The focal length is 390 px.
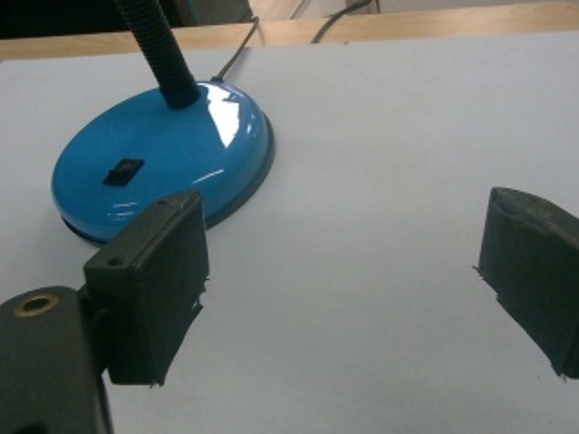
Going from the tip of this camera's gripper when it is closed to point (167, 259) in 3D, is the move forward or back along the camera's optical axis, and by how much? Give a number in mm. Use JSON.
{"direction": "back", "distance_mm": 32}

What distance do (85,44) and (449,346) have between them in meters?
0.545

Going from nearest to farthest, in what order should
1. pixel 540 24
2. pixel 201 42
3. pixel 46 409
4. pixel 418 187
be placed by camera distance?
pixel 46 409 → pixel 418 187 → pixel 540 24 → pixel 201 42

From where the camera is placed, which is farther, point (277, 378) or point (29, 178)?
point (29, 178)

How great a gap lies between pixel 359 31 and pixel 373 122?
0.180 meters

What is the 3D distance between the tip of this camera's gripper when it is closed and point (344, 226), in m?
0.094

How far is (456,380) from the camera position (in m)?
0.144

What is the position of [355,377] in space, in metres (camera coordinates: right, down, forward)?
(0.026, 0.063, 0.153)

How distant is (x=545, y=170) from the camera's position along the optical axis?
0.202m

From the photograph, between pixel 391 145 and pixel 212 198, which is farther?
pixel 391 145

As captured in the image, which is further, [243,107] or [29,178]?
[29,178]

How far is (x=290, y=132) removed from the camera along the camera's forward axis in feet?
0.880

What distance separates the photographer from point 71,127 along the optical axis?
0.336 meters

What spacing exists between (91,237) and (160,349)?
0.178m

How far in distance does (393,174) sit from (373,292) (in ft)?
0.255

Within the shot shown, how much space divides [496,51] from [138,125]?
10.40 inches

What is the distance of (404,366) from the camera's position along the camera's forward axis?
0.497 ft

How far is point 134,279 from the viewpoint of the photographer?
0.070 metres

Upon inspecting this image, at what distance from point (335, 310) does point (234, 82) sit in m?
0.228

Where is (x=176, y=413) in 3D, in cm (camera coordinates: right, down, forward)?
(-4.5, 7.8, 16.0)

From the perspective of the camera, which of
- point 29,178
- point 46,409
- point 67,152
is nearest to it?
point 46,409

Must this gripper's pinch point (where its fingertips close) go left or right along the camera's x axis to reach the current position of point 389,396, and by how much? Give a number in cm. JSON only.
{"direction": "right", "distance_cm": 2.1}

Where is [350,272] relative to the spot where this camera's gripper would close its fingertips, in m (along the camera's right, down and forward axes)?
(0.013, 0.020, 0.074)

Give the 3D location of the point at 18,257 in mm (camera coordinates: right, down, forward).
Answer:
(-158, 24, 241)

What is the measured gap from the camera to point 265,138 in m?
0.245

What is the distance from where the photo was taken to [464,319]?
0.159 meters

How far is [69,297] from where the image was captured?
2.72 inches
